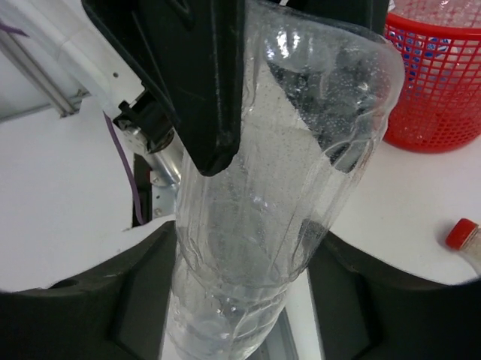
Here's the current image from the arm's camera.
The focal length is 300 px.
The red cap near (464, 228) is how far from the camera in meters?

about 0.345 m

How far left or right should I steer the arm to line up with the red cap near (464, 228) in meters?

right by 0.264 m

